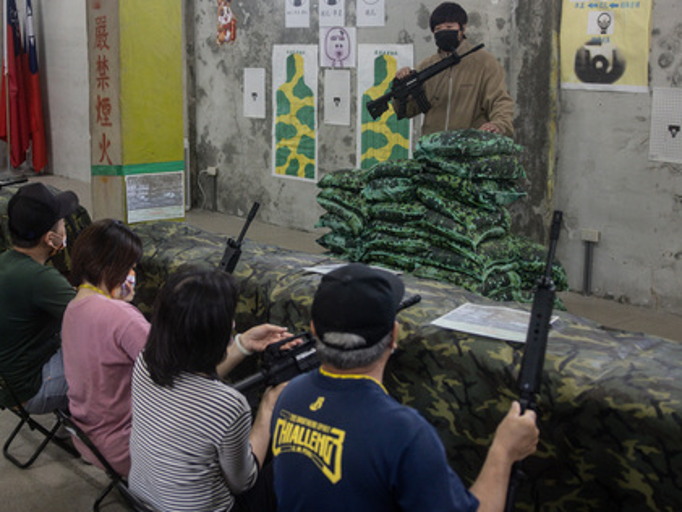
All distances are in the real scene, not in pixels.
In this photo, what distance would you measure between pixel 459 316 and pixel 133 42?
2928mm

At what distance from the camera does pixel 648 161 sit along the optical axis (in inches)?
237

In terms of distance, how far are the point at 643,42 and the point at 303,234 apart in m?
3.48

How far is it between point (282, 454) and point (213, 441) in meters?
0.47

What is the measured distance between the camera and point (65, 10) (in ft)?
36.5

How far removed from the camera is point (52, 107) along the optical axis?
468 inches

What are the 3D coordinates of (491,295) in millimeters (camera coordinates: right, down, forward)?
(637, 168, 4134)

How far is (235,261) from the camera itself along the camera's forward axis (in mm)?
3657

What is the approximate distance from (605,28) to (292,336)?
396cm

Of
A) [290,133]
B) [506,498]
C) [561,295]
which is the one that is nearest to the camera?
[506,498]

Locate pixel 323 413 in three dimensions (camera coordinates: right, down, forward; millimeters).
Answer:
(-41, 352, 2134)

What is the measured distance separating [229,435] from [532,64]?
4.51 m

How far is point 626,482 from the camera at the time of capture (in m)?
2.54

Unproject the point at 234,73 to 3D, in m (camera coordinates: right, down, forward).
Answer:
(-1.03, -1.75, 9.05)

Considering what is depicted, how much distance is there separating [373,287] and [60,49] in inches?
402

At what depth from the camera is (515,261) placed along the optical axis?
4.31 m

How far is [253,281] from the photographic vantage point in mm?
3666

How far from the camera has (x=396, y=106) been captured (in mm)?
5614

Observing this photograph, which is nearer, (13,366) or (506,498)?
(506,498)

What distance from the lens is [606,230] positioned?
635 centimetres

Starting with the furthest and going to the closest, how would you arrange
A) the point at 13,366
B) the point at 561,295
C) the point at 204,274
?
1. the point at 561,295
2. the point at 13,366
3. the point at 204,274

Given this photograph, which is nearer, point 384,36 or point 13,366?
point 13,366
